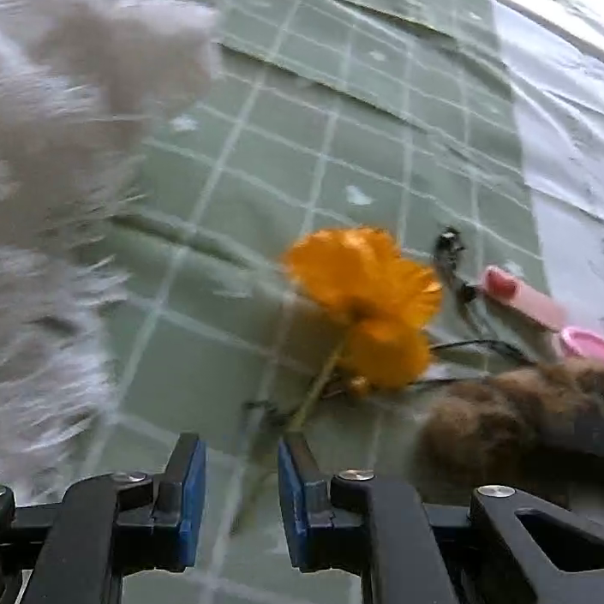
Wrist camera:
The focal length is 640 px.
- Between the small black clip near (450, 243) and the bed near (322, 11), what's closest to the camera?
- Going with the small black clip.
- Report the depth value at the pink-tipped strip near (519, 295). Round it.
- I'd say 32 cm.
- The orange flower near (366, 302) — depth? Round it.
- Depth: 26 cm.
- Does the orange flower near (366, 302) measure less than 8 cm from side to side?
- Yes.
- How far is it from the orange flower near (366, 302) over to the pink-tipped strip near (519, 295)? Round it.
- That's roughly 12 cm.
